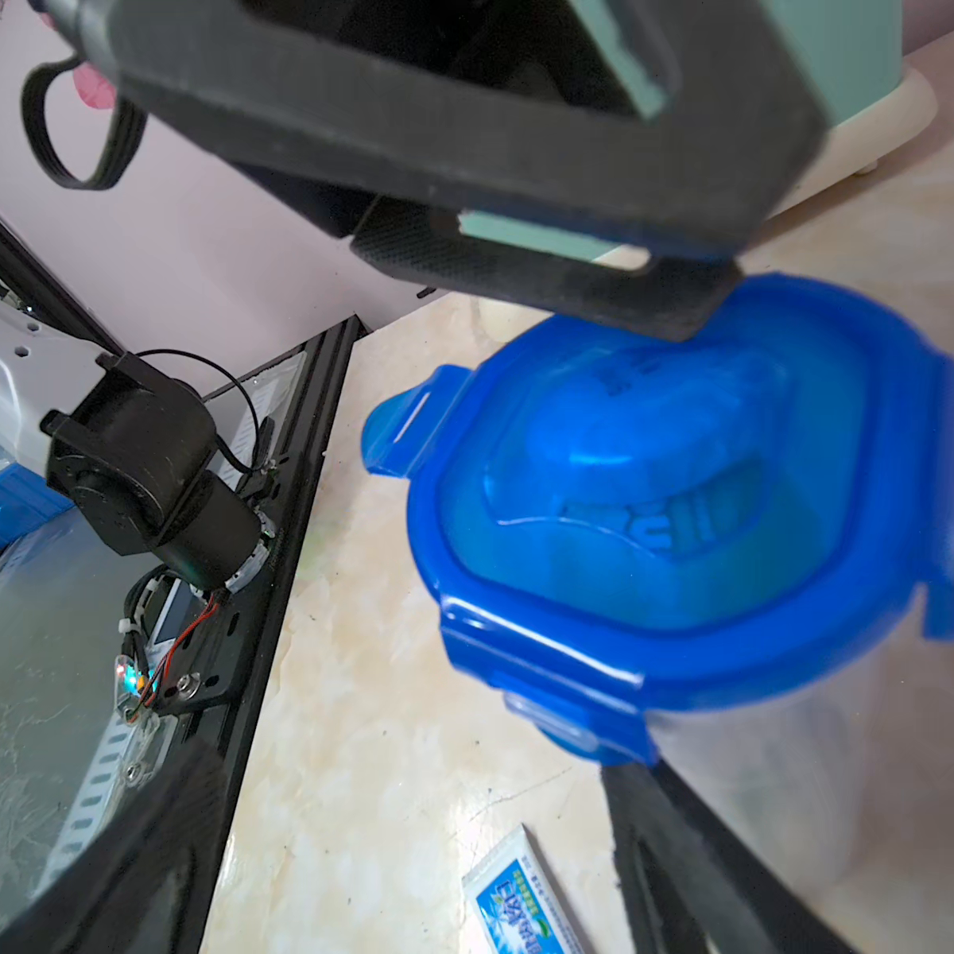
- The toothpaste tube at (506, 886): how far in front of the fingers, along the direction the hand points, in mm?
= 40
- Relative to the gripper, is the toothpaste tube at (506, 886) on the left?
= Nope.
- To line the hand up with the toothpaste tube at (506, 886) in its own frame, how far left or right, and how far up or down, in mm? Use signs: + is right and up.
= (32, -116)
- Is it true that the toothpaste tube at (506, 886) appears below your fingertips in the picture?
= Yep.
